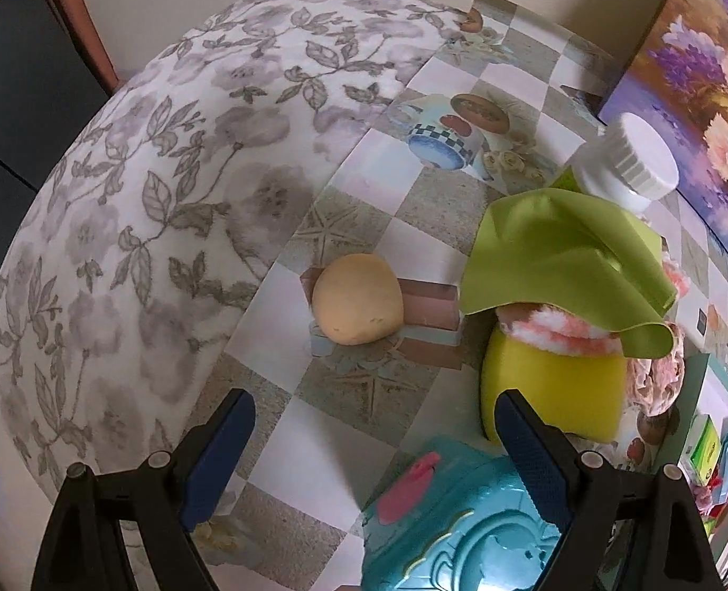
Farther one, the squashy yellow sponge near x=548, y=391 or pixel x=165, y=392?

pixel x=165, y=392

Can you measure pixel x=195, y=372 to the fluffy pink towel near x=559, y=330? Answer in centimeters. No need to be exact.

20 centimeters

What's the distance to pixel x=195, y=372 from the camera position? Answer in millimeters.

174 millimeters

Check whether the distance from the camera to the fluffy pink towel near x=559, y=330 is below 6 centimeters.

no

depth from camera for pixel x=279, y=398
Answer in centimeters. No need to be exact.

17 centimeters

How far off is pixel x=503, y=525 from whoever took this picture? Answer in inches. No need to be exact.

3 inches

